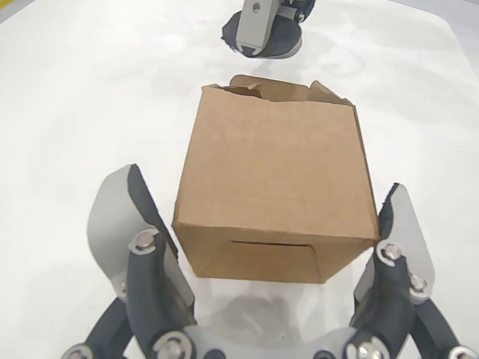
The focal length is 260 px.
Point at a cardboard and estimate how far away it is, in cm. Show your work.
Pixel: (274, 198)
Opposite edges: (182, 174), (370, 185)
Apparent size = √((370 − 182)² + (185 − 174)²) = 188 px
True size ≈ 7.6 cm
Depth = focal length × true size ÷ apparent size = 260 × 7.6 ÷ 188 = 10.5 cm
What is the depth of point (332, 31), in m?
0.353
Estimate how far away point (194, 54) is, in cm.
28.0
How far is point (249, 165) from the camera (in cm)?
10.3
